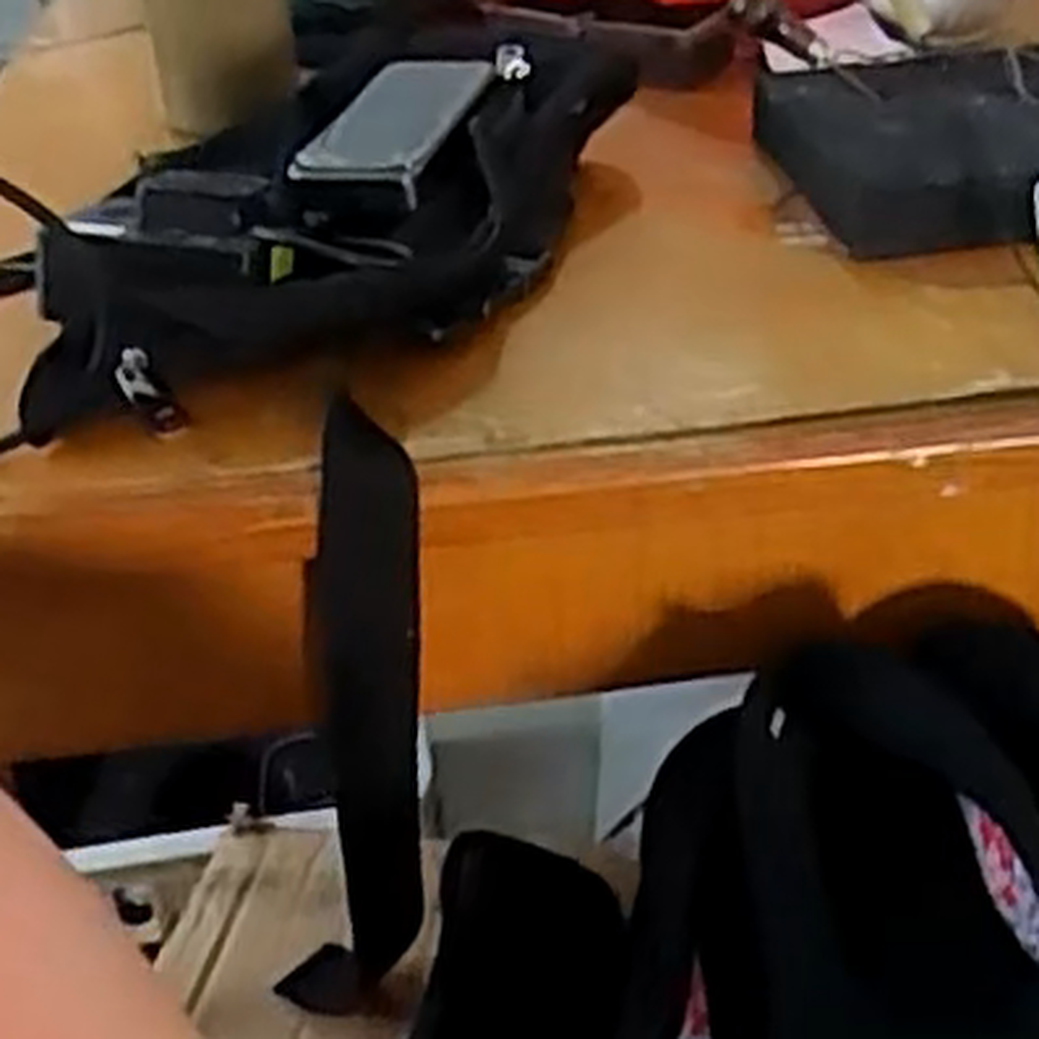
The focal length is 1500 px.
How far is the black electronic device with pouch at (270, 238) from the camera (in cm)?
59.0
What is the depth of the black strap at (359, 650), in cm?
53.3
